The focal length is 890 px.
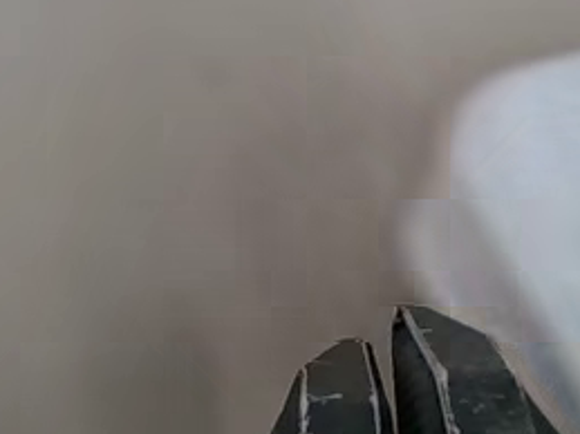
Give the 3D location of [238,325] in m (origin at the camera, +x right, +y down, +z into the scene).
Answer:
(-0.007, 0.016, 0.125)

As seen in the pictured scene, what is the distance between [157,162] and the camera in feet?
0.465

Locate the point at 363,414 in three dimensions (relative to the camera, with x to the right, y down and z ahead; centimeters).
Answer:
(0.6, 1.7, 7.3)

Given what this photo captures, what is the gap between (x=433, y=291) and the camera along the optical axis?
0.128 metres

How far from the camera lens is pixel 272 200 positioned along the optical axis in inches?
5.50

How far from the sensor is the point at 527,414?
2.75 inches

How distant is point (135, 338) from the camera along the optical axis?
12.2cm

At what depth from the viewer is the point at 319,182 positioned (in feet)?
0.466

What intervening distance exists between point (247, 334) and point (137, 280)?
0.059 feet

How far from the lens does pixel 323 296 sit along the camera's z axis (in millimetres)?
129

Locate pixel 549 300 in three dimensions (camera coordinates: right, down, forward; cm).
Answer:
(3.6, 1.2, 12.2)

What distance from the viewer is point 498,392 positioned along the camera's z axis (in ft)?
0.237

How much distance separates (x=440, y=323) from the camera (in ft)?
0.282
